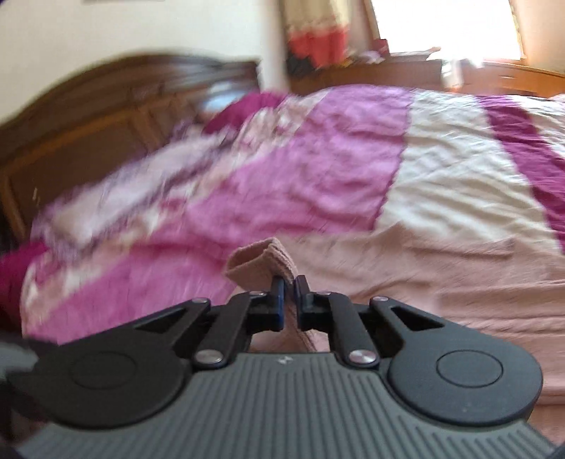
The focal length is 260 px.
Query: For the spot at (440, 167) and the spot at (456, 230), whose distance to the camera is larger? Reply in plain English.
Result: The spot at (440, 167), it's more distant.
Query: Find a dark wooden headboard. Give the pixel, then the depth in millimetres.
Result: (105, 117), 946 mm
